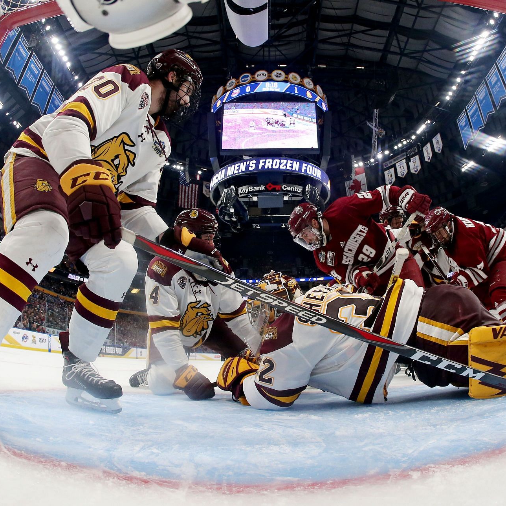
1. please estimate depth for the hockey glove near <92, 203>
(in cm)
140.9 cm from the camera.
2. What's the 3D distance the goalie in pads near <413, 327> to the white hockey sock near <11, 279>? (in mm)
Approximately 1460 mm.
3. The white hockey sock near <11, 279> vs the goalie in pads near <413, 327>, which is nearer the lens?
The white hockey sock is closer.
